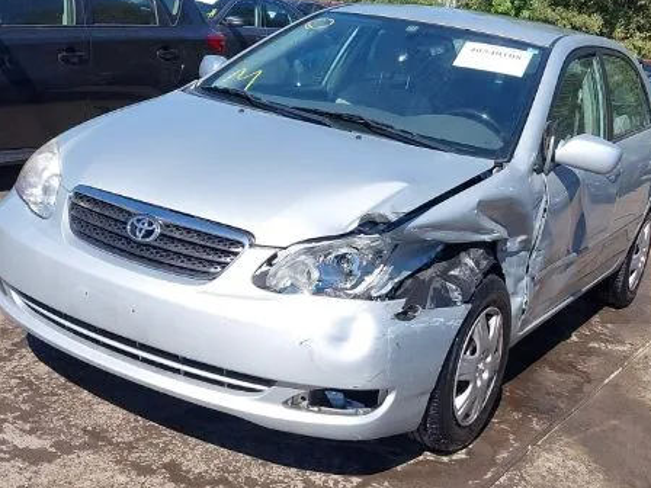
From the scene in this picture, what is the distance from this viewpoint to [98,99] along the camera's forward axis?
7.43m

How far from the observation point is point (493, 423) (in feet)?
15.3

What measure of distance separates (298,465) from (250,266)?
89 centimetres

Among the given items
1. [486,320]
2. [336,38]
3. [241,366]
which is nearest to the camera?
[241,366]

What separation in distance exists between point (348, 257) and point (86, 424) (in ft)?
4.05

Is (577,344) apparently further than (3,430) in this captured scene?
Yes

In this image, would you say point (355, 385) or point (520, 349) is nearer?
point (355, 385)

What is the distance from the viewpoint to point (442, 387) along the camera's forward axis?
12.8 ft

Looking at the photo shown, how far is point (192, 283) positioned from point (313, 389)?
541 millimetres

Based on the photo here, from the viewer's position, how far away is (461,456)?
14.0ft

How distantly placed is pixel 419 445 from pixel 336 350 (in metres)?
1.00

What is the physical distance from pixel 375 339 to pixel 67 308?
3.72ft

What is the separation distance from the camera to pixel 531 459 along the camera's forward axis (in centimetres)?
434

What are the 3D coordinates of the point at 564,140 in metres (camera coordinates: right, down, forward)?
(1.10, -0.48, 4.88)

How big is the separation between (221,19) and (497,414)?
371 inches

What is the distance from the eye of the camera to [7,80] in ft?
22.2

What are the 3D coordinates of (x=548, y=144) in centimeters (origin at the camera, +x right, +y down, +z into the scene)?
(98, -44, 466)

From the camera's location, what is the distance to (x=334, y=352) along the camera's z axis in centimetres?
346

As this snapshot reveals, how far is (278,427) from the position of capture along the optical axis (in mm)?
3602

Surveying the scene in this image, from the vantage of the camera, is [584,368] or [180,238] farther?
[584,368]

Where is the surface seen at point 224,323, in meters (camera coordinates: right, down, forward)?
(-0.33, 0.26, 3.47)

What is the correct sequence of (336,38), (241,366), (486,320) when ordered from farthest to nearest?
(336,38) → (486,320) → (241,366)

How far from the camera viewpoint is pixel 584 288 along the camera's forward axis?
570 cm
